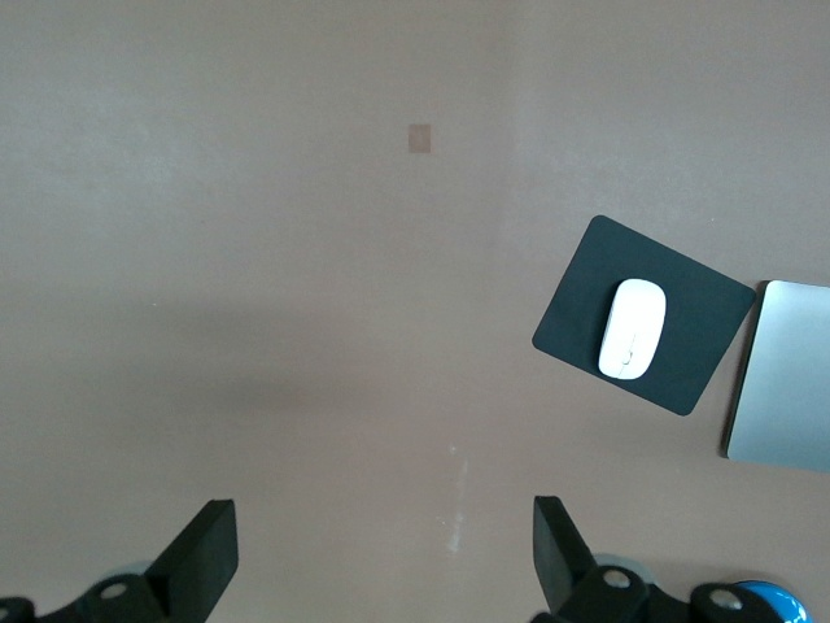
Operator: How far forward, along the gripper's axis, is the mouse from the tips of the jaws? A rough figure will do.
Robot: approx. 0.38 m
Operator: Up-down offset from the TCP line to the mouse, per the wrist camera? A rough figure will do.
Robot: up by 0.04 m
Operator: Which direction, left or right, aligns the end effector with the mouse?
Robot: right
